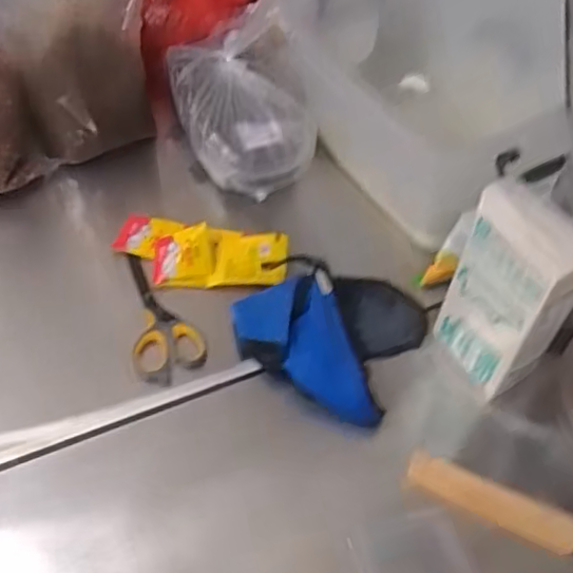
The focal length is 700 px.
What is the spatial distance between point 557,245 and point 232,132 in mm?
416

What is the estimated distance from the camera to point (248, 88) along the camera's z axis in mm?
871

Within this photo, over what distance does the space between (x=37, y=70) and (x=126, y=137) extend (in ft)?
0.506

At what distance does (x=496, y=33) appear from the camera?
0.895 metres

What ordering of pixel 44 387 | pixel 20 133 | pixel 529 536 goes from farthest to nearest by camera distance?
1. pixel 20 133
2. pixel 44 387
3. pixel 529 536

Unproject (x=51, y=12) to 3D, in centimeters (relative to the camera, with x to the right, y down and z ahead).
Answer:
(-28.4, -33.2, 80.1)

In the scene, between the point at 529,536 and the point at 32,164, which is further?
the point at 32,164

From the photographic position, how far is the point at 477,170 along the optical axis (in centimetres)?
74.8

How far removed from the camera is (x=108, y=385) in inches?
27.84

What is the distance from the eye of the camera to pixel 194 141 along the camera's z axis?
883 millimetres

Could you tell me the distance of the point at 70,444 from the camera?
672mm

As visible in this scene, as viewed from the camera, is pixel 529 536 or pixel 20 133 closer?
pixel 529 536

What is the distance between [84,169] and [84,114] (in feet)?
0.248

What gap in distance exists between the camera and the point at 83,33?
0.806m

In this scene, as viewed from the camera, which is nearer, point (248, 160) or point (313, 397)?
point (313, 397)

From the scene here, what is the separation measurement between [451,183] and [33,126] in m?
0.507

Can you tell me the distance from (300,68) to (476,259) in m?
0.462

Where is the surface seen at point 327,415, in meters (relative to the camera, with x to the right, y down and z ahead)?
(0.040, 0.128, 0.712)

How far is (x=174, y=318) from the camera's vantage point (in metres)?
0.760

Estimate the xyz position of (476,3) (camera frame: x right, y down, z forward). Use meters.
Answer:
(0.233, -0.351, 0.877)

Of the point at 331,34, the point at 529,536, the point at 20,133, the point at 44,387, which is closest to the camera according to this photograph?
the point at 529,536

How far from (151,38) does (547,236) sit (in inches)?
24.65

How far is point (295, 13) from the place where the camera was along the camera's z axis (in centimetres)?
92.2
